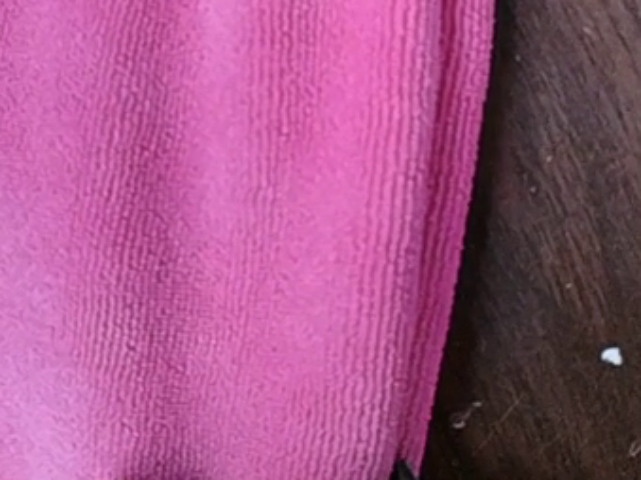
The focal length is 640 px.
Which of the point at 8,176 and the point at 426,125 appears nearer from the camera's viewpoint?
the point at 426,125

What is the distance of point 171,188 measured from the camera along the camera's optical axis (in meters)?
0.10

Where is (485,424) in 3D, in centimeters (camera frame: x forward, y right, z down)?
(9.8, 2.6, 3.0)

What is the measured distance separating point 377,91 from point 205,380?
0.162ft

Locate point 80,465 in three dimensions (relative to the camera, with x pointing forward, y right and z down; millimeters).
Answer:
(100, -40, 39)

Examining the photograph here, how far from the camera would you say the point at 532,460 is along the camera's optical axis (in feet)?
0.31

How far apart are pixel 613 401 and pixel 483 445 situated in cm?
2.2

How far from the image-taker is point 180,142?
0.311 ft

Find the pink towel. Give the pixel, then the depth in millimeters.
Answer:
[165,137], 95 millimeters

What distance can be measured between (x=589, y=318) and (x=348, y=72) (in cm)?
5.1

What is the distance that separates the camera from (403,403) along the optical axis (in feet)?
0.28

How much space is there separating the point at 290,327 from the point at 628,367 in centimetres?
5.2

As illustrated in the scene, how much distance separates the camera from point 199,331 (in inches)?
3.75

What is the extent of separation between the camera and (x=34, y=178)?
101 mm

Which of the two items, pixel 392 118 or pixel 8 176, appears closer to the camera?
pixel 392 118

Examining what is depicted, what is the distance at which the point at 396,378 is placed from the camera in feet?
0.28

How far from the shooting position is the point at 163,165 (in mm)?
95
